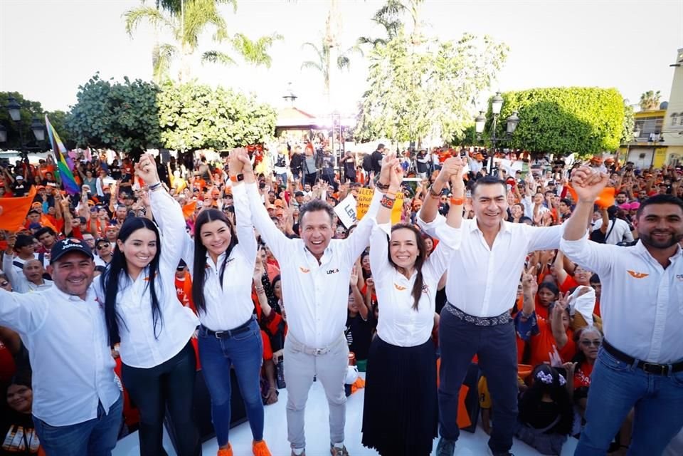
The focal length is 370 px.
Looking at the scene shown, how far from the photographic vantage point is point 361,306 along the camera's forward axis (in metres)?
3.80

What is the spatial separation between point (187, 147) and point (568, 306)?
35.0ft

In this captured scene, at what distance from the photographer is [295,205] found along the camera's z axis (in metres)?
8.23

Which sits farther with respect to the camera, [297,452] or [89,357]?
[297,452]

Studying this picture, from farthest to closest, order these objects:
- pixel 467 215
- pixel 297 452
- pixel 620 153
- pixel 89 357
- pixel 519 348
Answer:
pixel 620 153 → pixel 467 215 → pixel 519 348 → pixel 297 452 → pixel 89 357

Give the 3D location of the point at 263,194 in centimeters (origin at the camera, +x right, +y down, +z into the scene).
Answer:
(-162, -69, 765)

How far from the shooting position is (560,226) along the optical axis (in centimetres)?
246

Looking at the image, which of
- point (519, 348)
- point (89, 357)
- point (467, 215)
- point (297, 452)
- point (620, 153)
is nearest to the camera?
point (89, 357)

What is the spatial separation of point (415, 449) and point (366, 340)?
1.54 metres

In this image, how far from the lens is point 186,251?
99.3 inches

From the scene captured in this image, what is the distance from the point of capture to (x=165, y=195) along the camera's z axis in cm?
239

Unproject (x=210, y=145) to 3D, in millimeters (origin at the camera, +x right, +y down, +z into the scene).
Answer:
(-4101, -2567, 11523)

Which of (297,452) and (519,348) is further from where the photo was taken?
(519,348)

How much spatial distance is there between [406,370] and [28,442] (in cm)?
266

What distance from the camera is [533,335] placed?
3359 millimetres

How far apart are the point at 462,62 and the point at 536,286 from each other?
13103 mm

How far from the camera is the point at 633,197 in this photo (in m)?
9.55

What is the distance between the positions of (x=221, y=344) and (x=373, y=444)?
125cm

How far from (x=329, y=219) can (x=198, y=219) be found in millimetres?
888

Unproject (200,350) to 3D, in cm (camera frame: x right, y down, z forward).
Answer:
(-98, 85, 255)

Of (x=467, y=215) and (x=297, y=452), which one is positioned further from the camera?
(x=467, y=215)

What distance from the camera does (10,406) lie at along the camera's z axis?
258 cm

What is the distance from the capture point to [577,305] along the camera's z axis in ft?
11.2
